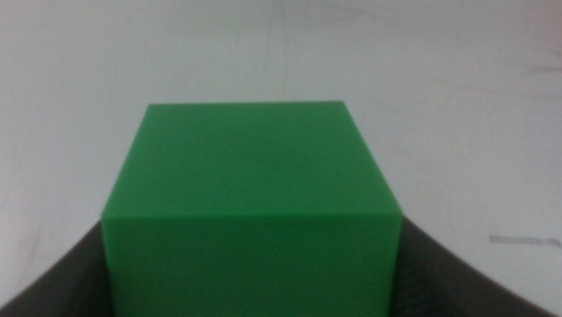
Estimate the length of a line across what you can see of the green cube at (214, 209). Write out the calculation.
Physical size ≈ 5.8 cm
Opposite edges: (105, 209), (399, 209)
Size in the image = 399 − 105 = 294 px
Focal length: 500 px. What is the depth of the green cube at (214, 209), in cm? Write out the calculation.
Depth = focal length × physical size ÷ size in the image = 500 × 5.8 ÷ 294 = 9.9 cm
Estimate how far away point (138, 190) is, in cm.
10.0
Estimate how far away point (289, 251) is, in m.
0.09
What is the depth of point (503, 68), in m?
0.19
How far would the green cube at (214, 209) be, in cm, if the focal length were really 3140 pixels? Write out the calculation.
Depth = focal length × physical size ÷ size in the image = 3140 × 5.8 ÷ 294 = 61.9 cm
